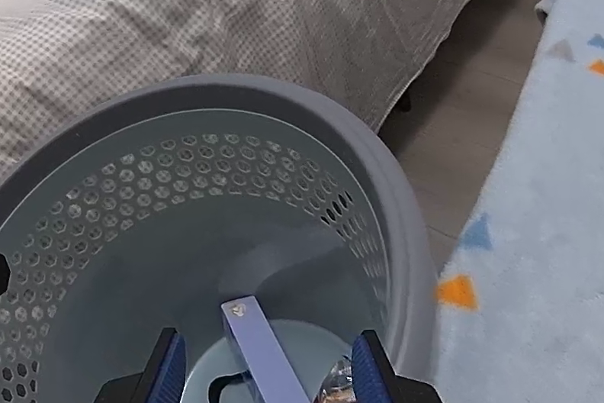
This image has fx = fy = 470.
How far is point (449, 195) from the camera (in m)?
0.702
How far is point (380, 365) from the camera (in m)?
0.100
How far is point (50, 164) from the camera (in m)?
0.269
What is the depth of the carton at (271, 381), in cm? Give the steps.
True size ≈ 3.5 cm
Opposite edges: (252, 391), (294, 371)
Apparent size = √((294 - 252)² + (391 - 371)²) = 47 px
Depth = focal length · true size / apparent size = 470 · 3.5 / 47 = 35.0 cm
